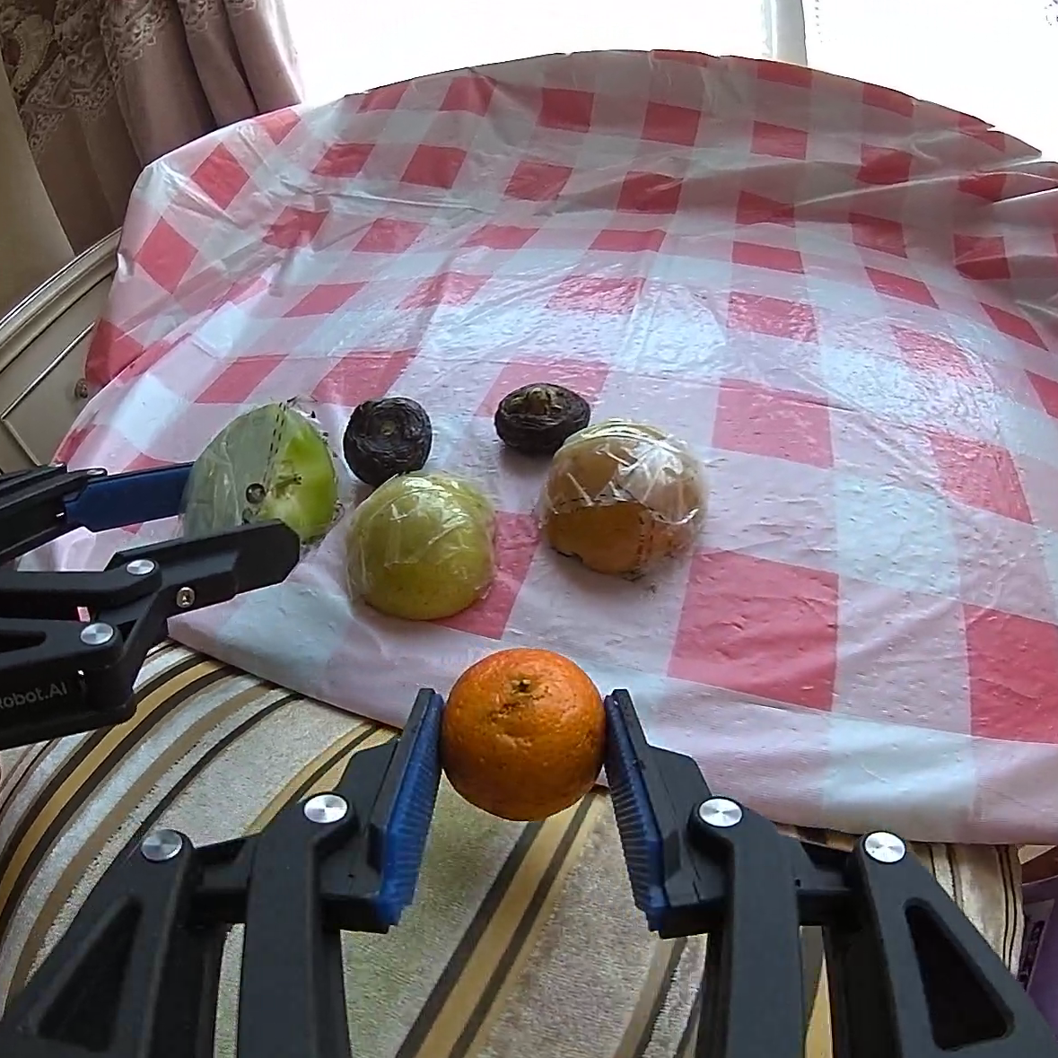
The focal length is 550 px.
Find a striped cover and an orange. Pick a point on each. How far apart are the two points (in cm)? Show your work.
Striped cover: pixel (521, 1006), depth ≈ 9.6 cm
Orange: pixel (521, 735), depth ≈ 10.2 cm
Difference across the image ≈ 6.6 cm
Depth difference = 10.2 - 9.6 = 0.6 cm
Total distance = √(difference across the image² + depth difference²) = √(6.6² + 0.6²) = 6.6 cm
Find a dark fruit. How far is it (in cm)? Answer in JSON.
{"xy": [537, 419], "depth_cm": 22.4}
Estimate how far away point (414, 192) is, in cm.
45.8
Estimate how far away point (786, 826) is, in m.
0.138
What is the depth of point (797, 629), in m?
0.171
